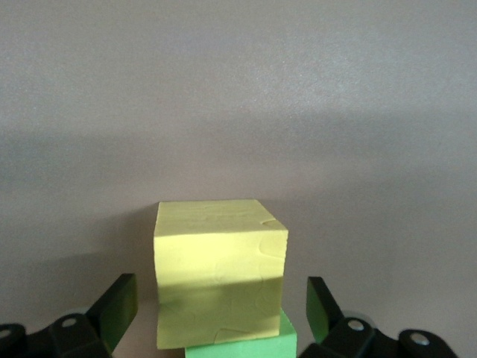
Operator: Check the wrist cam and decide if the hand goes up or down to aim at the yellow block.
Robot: up
